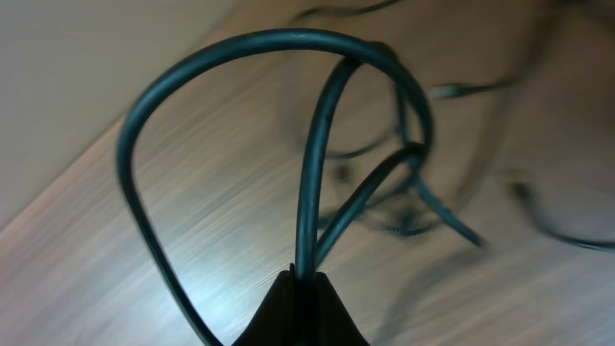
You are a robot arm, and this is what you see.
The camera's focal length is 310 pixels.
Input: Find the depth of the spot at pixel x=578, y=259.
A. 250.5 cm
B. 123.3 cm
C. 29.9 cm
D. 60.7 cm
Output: C
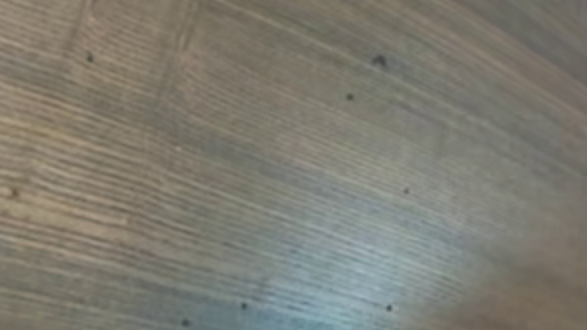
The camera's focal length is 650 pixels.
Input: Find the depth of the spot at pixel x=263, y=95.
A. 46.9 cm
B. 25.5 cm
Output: B
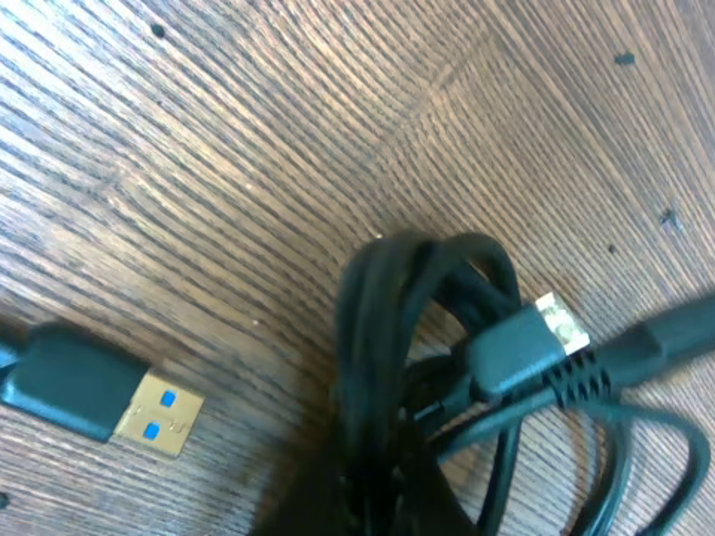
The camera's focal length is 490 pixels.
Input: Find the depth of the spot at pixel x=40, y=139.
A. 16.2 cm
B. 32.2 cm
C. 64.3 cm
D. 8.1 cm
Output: D
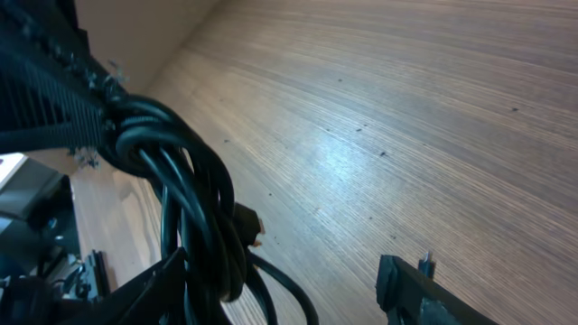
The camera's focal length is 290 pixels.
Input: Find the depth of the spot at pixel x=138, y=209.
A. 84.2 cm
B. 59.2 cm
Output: B
